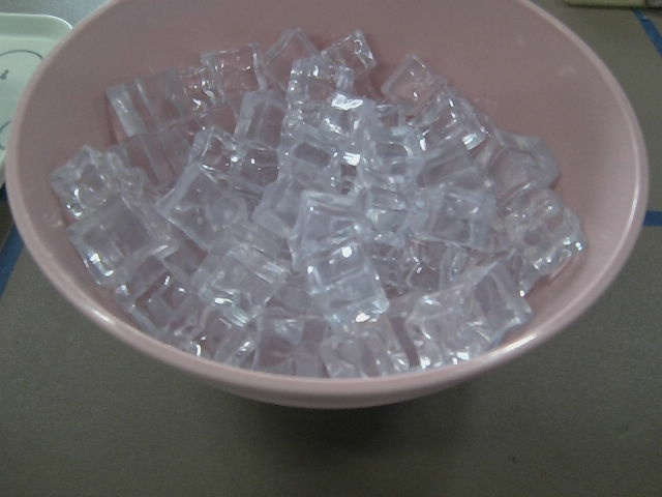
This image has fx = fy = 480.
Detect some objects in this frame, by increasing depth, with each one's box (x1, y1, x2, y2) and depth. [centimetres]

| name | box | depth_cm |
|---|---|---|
| clear plastic ice cube | [320, 320, 410, 378] | 14.0 |
| clear plastic ice cube | [253, 311, 329, 377] | 14.8 |
| clear plastic ice cube | [195, 243, 289, 325] | 15.0 |
| clear plastic ice cube | [66, 194, 175, 286] | 15.3 |
| clear plastic ice cube | [306, 240, 389, 327] | 15.4 |
| clear plastic ice cube | [50, 146, 147, 220] | 15.6 |
| clear plastic ice cube | [289, 191, 368, 270] | 16.4 |
| clear plastic ice cube | [503, 188, 586, 276] | 16.5 |
| clear plastic ice cube | [156, 163, 248, 250] | 17.4 |
| clear plastic ice cube | [412, 185, 495, 250] | 17.6 |
| clear plastic ice cube | [476, 129, 560, 203] | 18.3 |
| clear plastic ice cube | [360, 126, 424, 189] | 19.2 |
| clear plastic ice cube | [106, 68, 193, 137] | 19.7 |
| pink bowl | [7, 0, 648, 408] | 20.3 |
| clear plastic ice cube | [235, 90, 287, 149] | 21.8 |
| clear plastic ice cube | [201, 43, 268, 111] | 22.3 |
| clear plastic ice cube | [382, 55, 447, 116] | 22.3 |
| clear plastic ice cube | [264, 29, 319, 92] | 22.6 |
| clear plastic ice cube | [321, 30, 378, 77] | 22.9 |
| white tray | [0, 13, 71, 186] | 32.7 |

